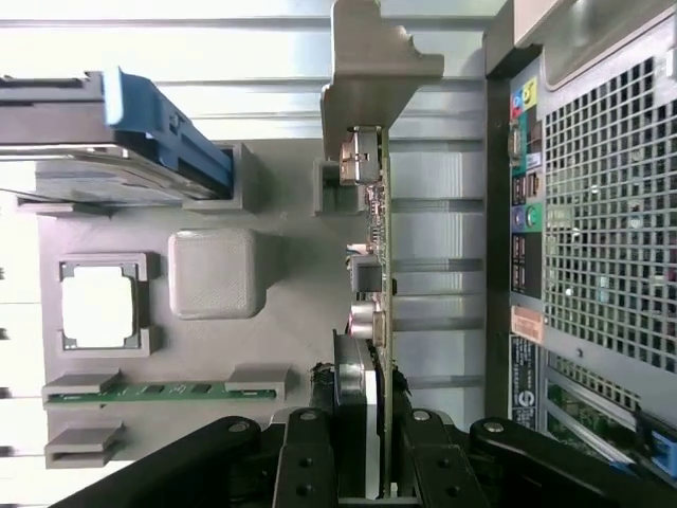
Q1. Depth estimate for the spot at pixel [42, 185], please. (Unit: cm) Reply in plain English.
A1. The spot at pixel [42, 185] sits 17.7 centimetres from the camera.

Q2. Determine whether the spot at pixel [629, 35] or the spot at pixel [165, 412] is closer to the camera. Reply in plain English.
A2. Measured from the camera, the closer of the spot at pixel [629, 35] and the spot at pixel [165, 412] is the spot at pixel [629, 35].

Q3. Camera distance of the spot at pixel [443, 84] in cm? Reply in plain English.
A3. The z-distance from the camera to the spot at pixel [443, 84] is 27.3 centimetres.

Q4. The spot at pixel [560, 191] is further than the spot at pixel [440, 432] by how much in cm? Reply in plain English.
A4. The spot at pixel [560, 191] is farther from the camera than the spot at pixel [440, 432] by 10.7 centimetres.

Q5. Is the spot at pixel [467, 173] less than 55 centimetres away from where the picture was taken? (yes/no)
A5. yes

